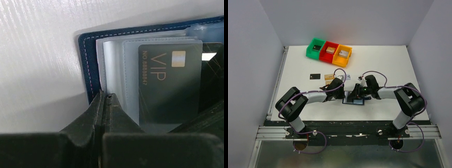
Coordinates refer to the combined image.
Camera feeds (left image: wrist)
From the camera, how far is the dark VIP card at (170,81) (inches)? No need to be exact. 5 in
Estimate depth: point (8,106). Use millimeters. 131 mm
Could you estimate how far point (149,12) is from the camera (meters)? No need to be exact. 0.15 m
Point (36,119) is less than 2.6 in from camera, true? No
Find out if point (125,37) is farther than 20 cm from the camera No
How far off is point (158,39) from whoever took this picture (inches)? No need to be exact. 5 in
